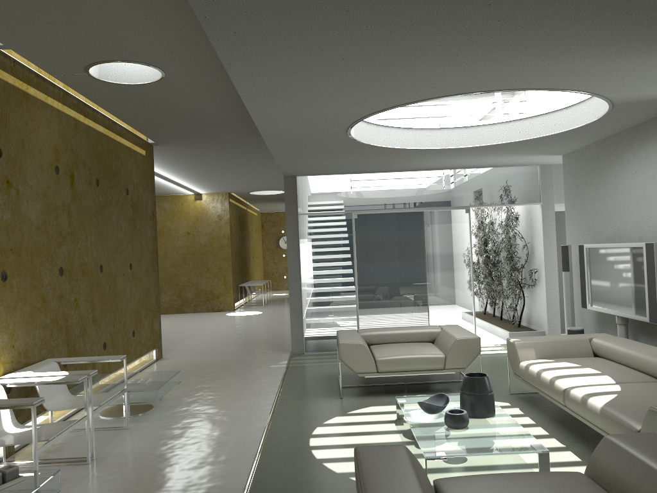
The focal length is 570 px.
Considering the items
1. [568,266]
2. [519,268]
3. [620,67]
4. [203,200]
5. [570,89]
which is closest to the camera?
[620,67]

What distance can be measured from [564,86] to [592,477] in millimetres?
2912

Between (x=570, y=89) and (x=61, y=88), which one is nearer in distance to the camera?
(x=570, y=89)

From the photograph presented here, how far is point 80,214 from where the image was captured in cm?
610

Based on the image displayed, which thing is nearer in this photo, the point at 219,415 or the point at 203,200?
the point at 219,415

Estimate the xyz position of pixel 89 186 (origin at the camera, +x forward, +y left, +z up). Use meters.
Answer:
(6.37, 2.67, 0.67)

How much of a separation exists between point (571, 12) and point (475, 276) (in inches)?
321

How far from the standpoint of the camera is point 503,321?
10329 millimetres

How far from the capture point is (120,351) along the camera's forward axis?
707 centimetres

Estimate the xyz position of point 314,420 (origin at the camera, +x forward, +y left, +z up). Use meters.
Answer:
(5.17, 0.13, -1.58)

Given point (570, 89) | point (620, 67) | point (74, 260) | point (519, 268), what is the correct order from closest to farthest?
point (620, 67) → point (570, 89) → point (74, 260) → point (519, 268)

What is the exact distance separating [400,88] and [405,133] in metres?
2.52

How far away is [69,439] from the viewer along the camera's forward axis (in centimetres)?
494

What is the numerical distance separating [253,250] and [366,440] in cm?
1663

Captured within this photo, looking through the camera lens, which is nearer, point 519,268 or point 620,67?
point 620,67

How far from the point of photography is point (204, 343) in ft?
33.3

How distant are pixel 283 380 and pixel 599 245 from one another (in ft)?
13.0

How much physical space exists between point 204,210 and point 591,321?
36.4 feet

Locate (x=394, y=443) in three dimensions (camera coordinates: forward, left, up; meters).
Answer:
(4.46, -0.52, -1.54)

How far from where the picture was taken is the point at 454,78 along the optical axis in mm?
4013

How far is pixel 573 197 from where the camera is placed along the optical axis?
297 inches

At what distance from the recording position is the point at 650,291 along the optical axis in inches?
214

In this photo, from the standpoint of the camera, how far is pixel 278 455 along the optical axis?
431 cm
